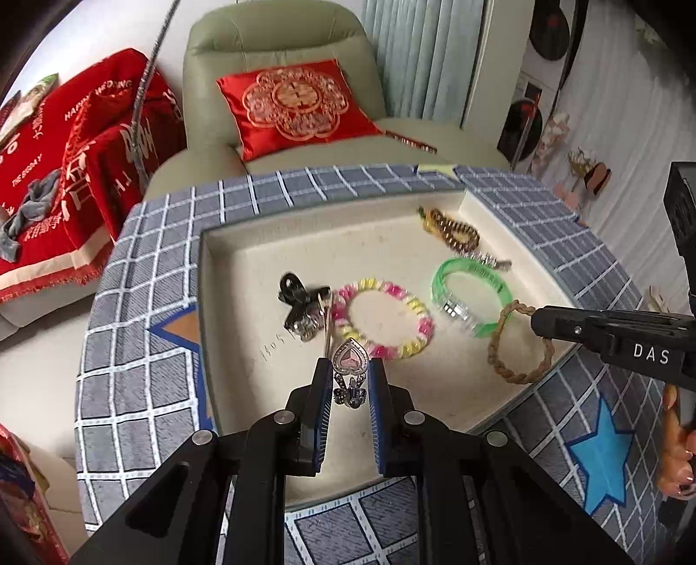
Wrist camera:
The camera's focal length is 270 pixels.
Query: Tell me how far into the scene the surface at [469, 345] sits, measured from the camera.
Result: That's 187 mm.
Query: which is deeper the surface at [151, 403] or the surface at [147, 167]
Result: That would be the surface at [147, 167].
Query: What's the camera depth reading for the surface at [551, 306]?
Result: About 145 mm.
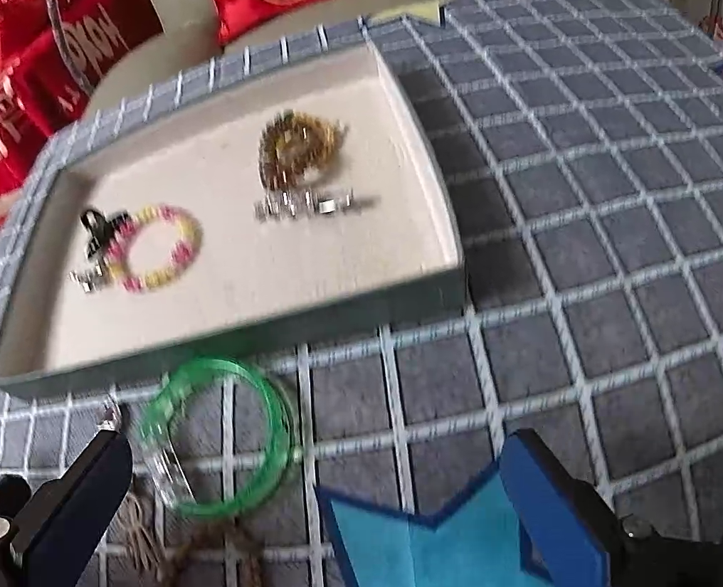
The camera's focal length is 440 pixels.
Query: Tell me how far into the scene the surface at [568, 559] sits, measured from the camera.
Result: That's 68 mm.
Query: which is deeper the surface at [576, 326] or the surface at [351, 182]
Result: That would be the surface at [351, 182].
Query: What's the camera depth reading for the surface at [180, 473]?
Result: About 183 mm.
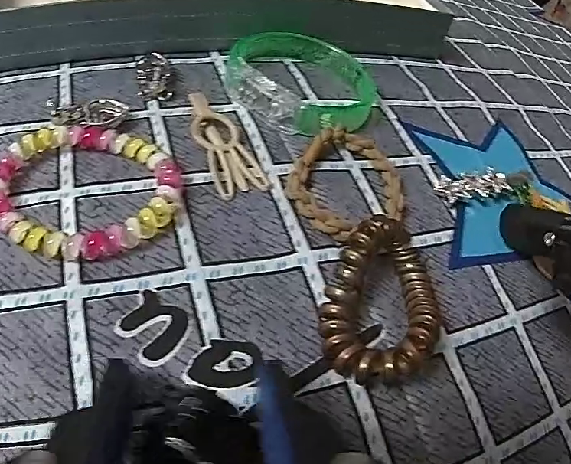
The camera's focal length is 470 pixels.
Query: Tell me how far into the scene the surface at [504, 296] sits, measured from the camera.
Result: That's 177 mm.
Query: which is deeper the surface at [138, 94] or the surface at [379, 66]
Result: That would be the surface at [379, 66].
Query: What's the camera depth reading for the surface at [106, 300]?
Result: About 136 mm.
